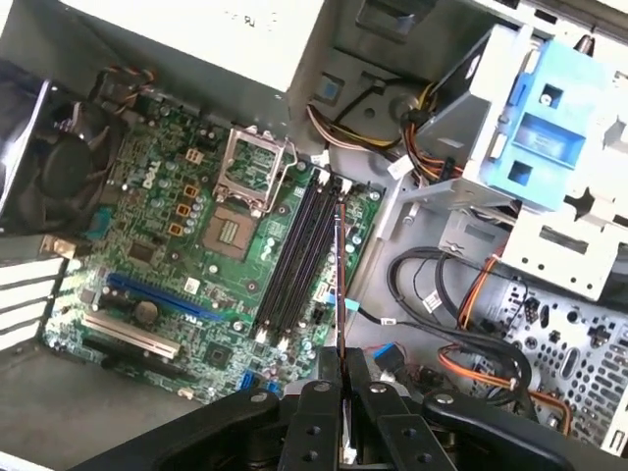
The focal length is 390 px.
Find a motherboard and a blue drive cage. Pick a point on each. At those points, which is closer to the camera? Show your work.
Motherboard: pixel (199, 294), depth ~ 35.8 cm
Blue drive cage: pixel (544, 123), depth ~ 20.5 cm
Comparison: 20.5 < 35.8
Answer: blue drive cage
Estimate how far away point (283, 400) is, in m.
0.115
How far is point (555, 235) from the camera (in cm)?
21.9
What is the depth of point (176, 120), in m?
0.349
